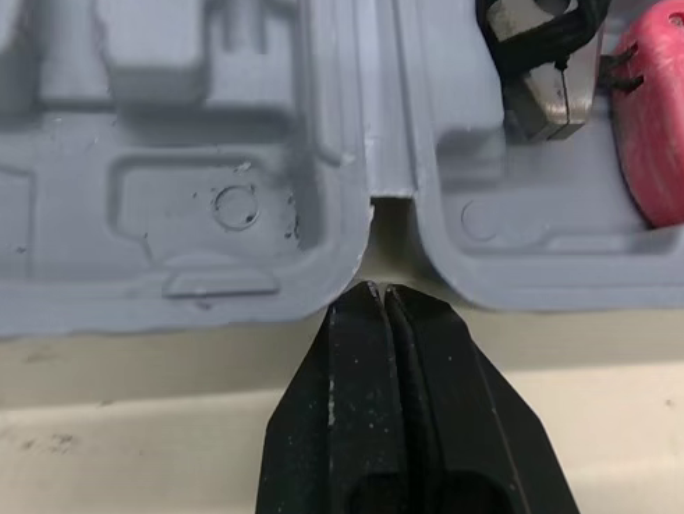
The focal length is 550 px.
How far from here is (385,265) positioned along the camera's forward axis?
0.344ft

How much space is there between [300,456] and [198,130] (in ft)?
0.190

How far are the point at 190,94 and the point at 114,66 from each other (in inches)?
0.48

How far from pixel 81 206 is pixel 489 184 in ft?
0.234

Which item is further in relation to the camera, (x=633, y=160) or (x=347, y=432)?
(x=633, y=160)

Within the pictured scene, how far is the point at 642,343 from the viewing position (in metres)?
0.110

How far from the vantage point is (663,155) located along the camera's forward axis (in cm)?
10.4

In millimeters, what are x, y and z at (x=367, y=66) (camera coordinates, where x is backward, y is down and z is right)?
(-91, -32, 4)

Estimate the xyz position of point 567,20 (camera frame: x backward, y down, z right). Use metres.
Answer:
(-0.087, -0.038, 0.036)

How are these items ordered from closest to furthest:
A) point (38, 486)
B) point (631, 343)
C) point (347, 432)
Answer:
point (347, 432), point (38, 486), point (631, 343)

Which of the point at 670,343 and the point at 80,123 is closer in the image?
the point at 80,123

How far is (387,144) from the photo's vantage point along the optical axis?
8.9 cm

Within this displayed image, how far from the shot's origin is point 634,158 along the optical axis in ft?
0.359

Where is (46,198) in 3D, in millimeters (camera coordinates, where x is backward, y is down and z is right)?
(-88, -9, -48)

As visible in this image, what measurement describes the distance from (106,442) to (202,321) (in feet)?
0.105

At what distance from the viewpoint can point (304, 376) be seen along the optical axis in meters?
0.074

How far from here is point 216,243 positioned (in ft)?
0.298

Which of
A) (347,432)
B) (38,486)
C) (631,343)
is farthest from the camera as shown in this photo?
(631,343)

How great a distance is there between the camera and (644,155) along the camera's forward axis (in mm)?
108

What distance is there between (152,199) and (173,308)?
0.024 m

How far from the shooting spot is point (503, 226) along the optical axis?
0.334 feet

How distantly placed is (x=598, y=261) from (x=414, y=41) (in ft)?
0.165

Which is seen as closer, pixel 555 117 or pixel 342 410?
pixel 342 410
